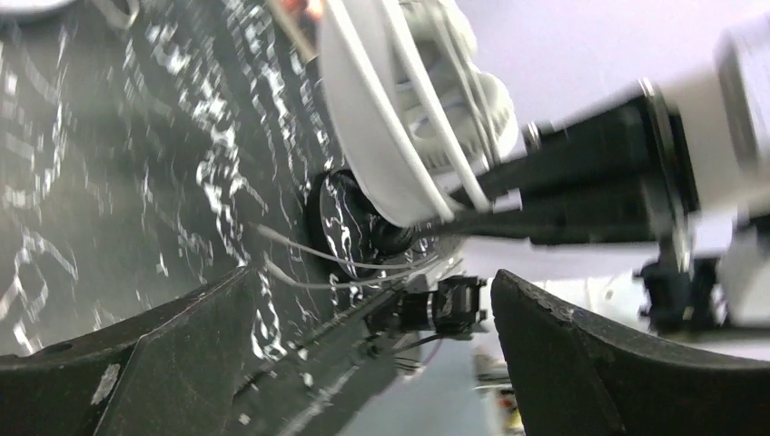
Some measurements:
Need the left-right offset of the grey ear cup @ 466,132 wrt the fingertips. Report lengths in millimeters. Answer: Something like 59mm to the right.
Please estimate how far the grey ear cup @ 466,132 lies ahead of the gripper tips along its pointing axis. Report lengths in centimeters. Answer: Something like 12.3cm.
